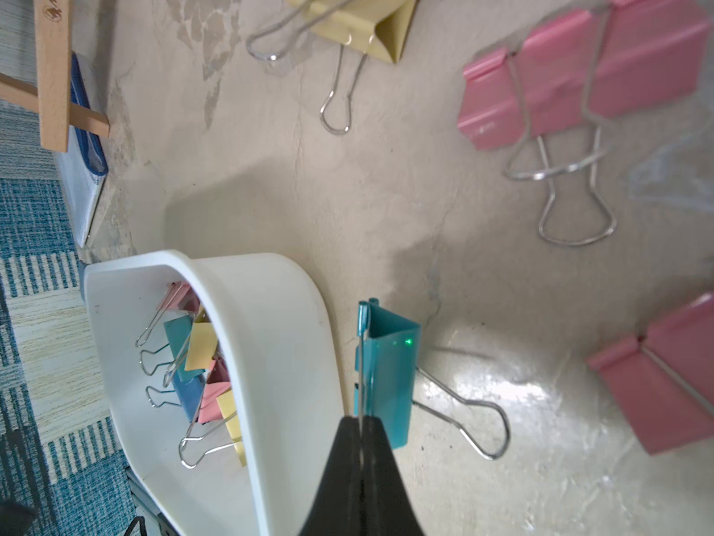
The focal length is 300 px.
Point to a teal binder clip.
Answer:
(388, 371)

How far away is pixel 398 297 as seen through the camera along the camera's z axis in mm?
139

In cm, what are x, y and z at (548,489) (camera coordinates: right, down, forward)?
(7.2, 7.7, 11.3)

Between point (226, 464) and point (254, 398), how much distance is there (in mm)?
163

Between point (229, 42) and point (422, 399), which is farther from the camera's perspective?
point (229, 42)

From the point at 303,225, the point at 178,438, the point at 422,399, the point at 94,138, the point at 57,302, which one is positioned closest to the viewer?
the point at 422,399

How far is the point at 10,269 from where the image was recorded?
0.559m

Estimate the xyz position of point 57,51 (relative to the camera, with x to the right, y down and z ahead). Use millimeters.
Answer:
(-253, -170, 254)

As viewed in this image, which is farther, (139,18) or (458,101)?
(139,18)

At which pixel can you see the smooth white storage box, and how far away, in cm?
(280, 324), 13.3 cm

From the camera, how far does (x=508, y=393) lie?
0.115m

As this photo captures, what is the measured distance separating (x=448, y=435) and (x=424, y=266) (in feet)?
0.236

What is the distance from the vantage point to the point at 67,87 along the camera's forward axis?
0.278 m

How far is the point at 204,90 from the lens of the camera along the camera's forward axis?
21.0 cm

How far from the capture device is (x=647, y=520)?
3.75 inches

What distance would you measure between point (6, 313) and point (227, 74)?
2.239ft

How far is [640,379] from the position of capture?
8.2 centimetres

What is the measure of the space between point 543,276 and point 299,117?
0.133 m

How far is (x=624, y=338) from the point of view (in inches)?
3.56
